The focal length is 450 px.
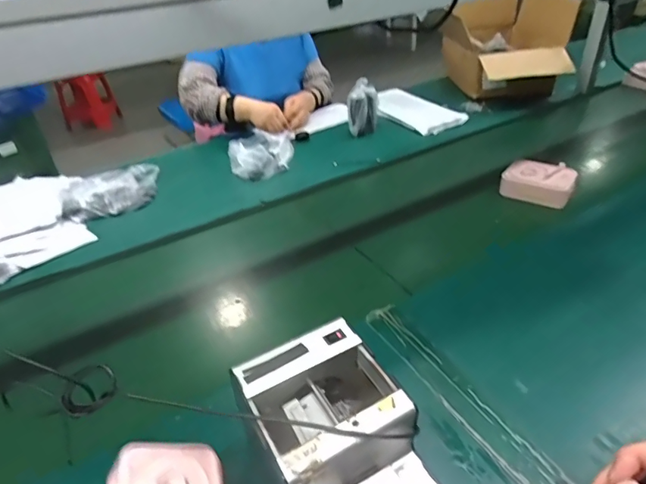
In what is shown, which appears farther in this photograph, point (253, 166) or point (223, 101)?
point (223, 101)

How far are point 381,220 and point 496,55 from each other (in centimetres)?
88.4

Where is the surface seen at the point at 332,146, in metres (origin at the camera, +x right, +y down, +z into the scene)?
(0.024, -0.254, 1.204)

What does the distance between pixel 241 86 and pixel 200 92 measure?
0.578 feet

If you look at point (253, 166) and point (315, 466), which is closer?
point (315, 466)

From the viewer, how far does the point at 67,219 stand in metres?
0.93

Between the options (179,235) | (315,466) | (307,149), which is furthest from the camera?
(307,149)

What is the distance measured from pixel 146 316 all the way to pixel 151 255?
0.387 feet

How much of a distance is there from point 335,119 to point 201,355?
0.82 meters

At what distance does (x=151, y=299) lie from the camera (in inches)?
34.45

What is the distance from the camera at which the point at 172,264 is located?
909 millimetres

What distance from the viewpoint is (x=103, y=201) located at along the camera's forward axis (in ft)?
3.15

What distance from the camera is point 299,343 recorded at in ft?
1.44

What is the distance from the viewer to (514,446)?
19.71 inches

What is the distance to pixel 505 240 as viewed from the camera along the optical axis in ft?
3.11

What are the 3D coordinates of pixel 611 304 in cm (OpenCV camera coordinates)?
(52.8, 11.4, 83.1)

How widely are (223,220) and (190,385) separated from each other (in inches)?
13.10

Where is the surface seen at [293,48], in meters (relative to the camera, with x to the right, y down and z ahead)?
(-0.088, -0.580, 1.358)

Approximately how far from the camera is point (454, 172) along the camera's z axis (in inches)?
43.49

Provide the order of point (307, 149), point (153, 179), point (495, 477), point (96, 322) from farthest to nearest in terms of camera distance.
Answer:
1. point (307, 149)
2. point (153, 179)
3. point (96, 322)
4. point (495, 477)

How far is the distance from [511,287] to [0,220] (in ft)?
3.53

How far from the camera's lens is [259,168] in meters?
1.07
